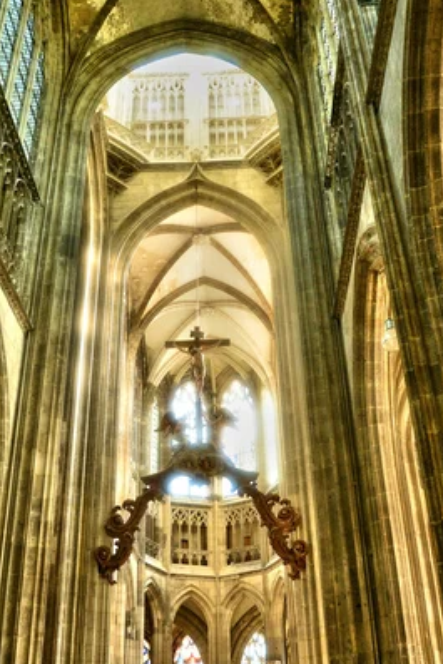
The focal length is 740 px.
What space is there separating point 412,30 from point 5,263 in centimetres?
806

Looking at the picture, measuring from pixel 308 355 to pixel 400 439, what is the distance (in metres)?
2.62

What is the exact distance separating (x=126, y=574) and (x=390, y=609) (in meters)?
15.3

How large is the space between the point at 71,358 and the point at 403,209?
9667 mm

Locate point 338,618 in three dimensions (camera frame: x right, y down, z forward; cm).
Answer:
(206, 503, 1265)

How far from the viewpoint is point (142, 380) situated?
31.0m

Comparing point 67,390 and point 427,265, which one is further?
point 67,390

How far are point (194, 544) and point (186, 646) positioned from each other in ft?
16.1

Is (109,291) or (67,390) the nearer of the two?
(67,390)

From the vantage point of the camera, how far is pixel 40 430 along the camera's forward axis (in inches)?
547

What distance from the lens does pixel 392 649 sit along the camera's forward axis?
36.8 feet

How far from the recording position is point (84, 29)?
64.9 feet

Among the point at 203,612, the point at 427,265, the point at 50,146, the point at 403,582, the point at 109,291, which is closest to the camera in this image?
the point at 427,265

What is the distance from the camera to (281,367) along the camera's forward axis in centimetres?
2191

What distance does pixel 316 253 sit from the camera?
16234 mm

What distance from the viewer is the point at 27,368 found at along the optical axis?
47.6 feet

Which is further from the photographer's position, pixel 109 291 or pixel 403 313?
pixel 109 291

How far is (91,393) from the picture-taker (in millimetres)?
20127

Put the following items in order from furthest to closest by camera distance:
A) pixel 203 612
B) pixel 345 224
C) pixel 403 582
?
pixel 203 612
pixel 345 224
pixel 403 582

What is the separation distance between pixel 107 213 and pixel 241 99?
23.2 feet

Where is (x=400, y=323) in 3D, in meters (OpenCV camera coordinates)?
(1.97, -0.09, 8.20)

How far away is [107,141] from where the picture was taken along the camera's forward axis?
2394cm

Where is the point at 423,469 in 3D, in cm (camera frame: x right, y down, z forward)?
(201, 137, 728)
